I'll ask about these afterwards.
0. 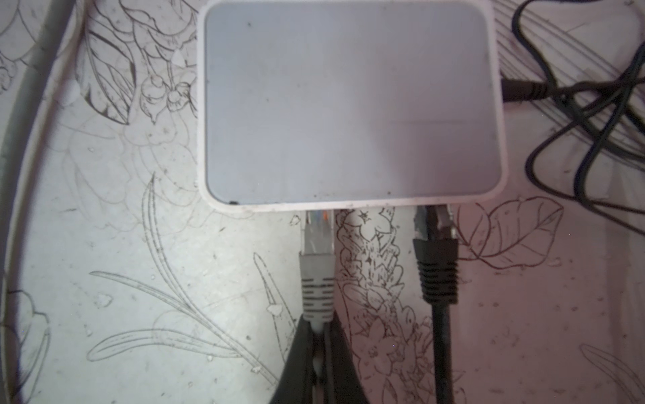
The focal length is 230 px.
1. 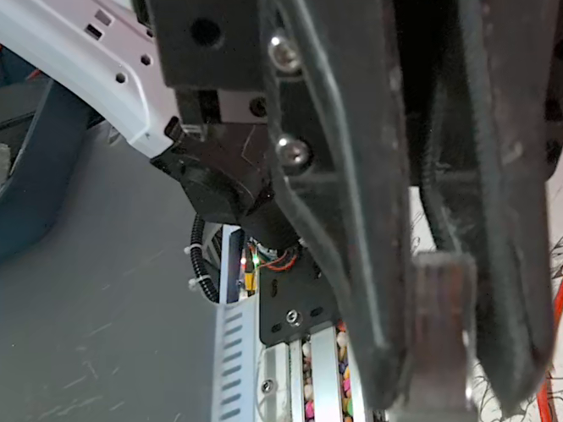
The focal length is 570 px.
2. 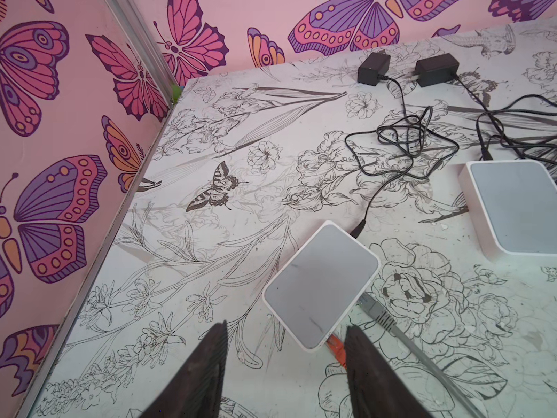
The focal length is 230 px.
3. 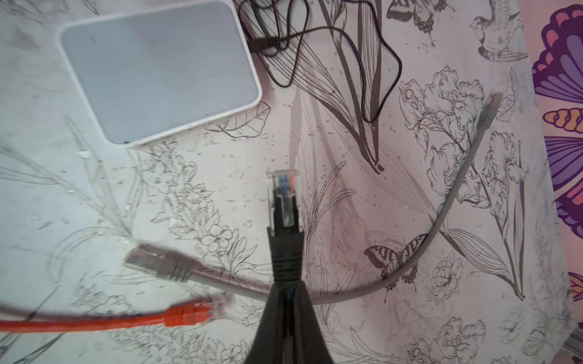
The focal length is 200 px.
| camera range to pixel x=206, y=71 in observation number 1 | 13 cm |
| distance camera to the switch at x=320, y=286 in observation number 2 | 22 cm |
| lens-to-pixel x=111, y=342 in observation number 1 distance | 57 cm |
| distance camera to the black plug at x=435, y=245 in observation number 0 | 8 cm |
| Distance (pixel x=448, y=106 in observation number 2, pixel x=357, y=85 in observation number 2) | 14 cm |
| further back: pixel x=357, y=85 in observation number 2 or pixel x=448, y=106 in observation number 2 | Pixel x=357, y=85 in observation number 2 |
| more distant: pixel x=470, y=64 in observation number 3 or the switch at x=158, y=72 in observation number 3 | Pixel x=470, y=64 in observation number 3 |
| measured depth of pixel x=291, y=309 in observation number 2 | 21 cm |
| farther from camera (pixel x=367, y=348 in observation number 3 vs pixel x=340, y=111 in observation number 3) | Pixel x=367, y=348 in observation number 3 |
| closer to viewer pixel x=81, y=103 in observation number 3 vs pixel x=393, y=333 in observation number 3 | Pixel x=81, y=103 in observation number 3 |
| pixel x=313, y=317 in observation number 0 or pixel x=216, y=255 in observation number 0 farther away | Pixel x=216, y=255 in observation number 0 |
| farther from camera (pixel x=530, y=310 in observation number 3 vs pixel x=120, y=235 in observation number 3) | Pixel x=530, y=310 in observation number 3 |
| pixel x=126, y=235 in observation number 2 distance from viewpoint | 33 cm |
